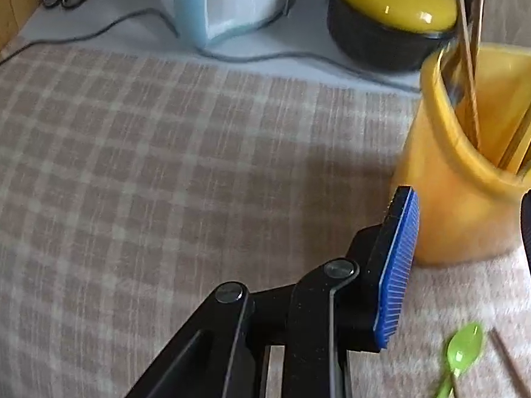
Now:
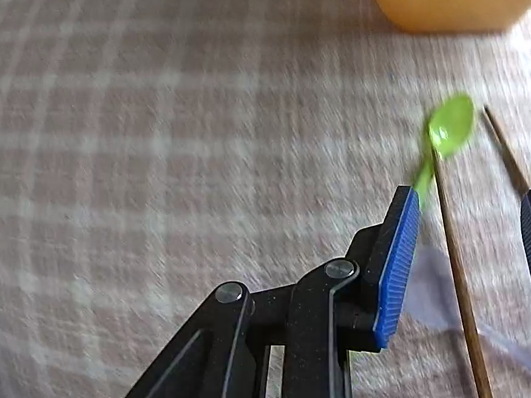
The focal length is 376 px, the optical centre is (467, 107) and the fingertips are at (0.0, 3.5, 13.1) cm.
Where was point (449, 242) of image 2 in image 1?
out of view
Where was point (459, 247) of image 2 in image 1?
out of view
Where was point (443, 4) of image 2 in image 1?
[458, 236]
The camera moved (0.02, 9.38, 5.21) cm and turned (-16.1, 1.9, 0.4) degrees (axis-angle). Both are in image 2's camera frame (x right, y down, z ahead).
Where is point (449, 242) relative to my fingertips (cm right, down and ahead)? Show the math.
In image 1: out of view, so can't triangulate
Depth by eye: about 19.0 cm
Right of the camera: about -0.9 cm
Down from the camera: about 7.2 cm
From the fingertips = (right, down, depth) - fingertips = (-0.9, 7.2, 19.0) - (0.0, 3.5, 13.1) = (-0.9, 3.7, 5.9) cm
Between the fingers? no
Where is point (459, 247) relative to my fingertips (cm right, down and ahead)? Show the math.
In image 1: out of view, so can't triangulate
Depth by eye: about 19.2 cm
Right of the camera: about -0.4 cm
Down from the camera: about 7.6 cm
From the fingertips = (right, down, depth) - fingertips = (-0.4, 7.6, 19.2) - (0.0, 3.5, 13.1) = (-0.4, 4.1, 6.1) cm
Between the fingers? no
